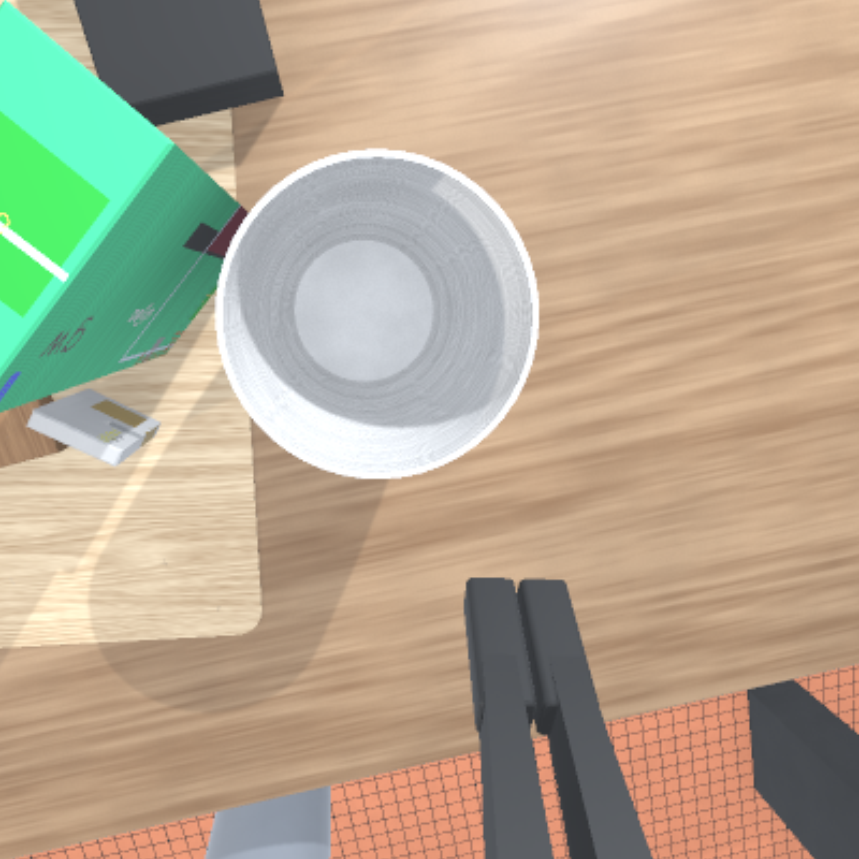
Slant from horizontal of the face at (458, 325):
81 deg
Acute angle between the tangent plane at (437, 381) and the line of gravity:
9 deg
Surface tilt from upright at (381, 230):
12 deg
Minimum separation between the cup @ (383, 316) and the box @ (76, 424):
6.1 centimetres
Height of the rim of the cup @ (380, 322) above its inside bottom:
11.2 centimetres
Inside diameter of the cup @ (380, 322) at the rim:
8.5 centimetres
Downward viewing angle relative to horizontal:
76 deg
